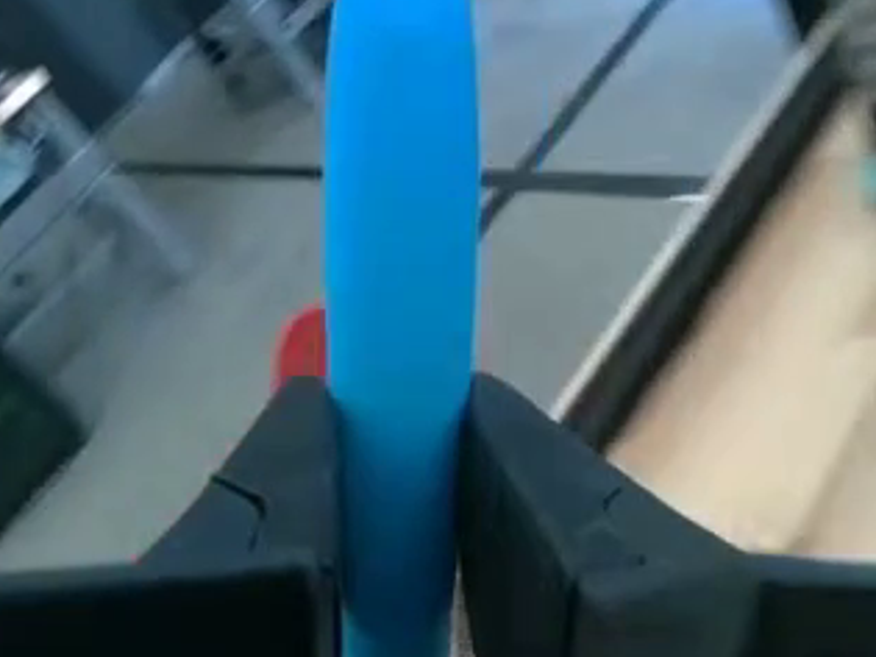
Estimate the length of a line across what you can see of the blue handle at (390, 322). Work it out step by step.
Physical size: about 1.5 cm
Endpoints: (326, 322), (474, 322)
Size in pixels = 474 - 326 = 148 px
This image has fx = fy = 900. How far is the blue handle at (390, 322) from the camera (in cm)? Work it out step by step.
Distance from the camera = focal length * physical size / size in pixels = 900 * 1.5 / 148 = 9.1 cm
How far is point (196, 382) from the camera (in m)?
2.653
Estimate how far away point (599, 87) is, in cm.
258.0
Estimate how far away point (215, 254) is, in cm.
327.0
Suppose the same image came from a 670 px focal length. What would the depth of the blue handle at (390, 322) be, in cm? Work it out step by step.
Distance from the camera = focal length * physical size / size in pixels = 670 * 1.5 / 148 = 6.8 cm
